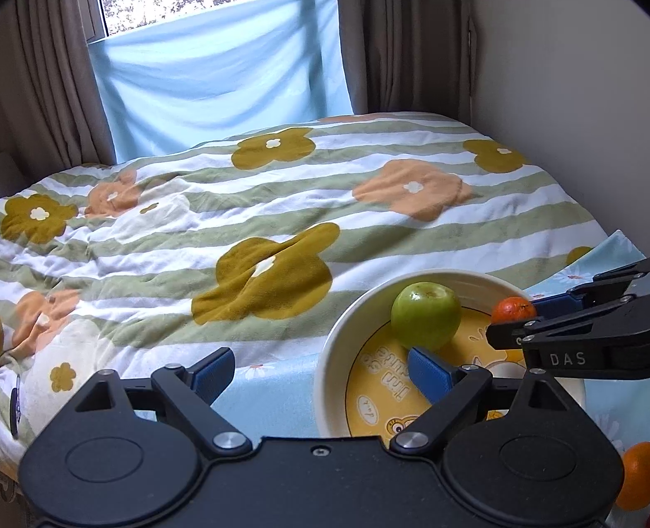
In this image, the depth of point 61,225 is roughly 72.4 cm.
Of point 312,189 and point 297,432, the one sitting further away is point 312,189.
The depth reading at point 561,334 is 11.0 cm.
